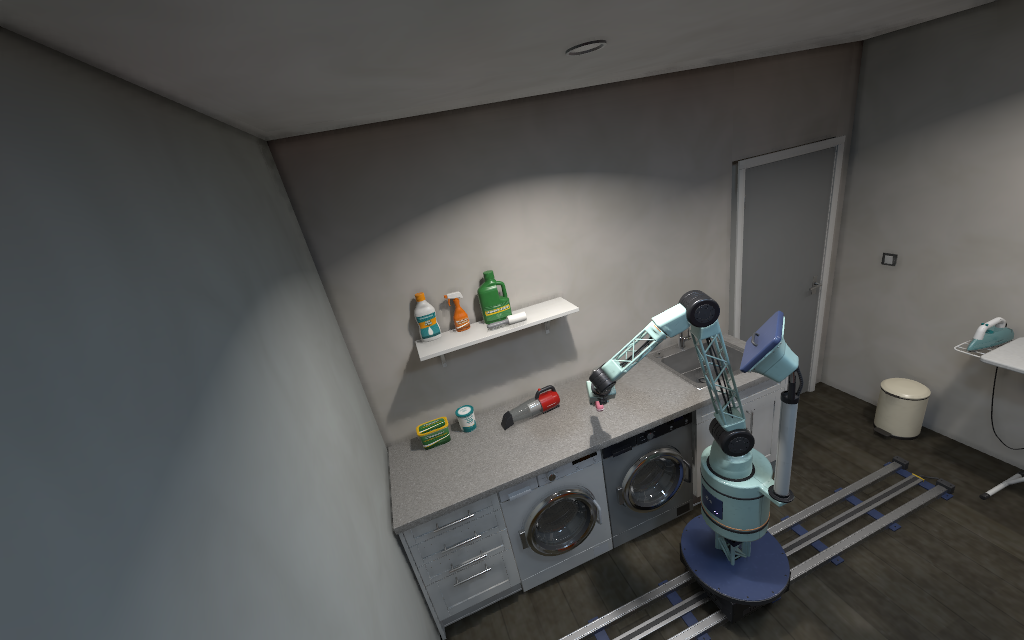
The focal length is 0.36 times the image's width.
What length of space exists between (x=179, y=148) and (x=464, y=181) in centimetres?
129.8

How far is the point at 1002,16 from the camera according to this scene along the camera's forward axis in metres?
1.999

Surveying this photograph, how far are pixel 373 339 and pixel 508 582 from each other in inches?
60.51

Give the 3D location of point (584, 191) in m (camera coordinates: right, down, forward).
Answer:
(0.413, -0.733, 2.243)

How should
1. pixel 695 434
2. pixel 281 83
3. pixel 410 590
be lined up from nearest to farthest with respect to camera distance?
1. pixel 281 83
2. pixel 410 590
3. pixel 695 434

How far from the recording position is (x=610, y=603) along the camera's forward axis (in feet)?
7.122

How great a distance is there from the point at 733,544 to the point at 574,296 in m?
1.500

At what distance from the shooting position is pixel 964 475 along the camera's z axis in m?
2.461

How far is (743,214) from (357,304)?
2466 millimetres

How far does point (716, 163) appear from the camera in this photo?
2469 mm

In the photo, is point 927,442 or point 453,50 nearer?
point 453,50

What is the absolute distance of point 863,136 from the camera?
2693 mm

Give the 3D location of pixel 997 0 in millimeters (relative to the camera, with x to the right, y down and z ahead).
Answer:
(2467, -1624, 1999)

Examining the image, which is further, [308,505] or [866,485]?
[866,485]

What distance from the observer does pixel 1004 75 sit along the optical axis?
204.8 centimetres

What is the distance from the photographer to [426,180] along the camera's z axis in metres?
1.957

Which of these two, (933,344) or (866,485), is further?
(933,344)

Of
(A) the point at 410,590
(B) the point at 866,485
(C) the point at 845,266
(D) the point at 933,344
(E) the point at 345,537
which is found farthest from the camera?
(C) the point at 845,266

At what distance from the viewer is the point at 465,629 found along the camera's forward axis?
7.181 feet

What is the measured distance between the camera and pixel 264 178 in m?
1.482

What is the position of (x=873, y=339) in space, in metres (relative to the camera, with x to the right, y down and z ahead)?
(2.763, 0.149, 3.007)

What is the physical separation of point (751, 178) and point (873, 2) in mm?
1167

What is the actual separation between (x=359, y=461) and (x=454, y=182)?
1.376 metres
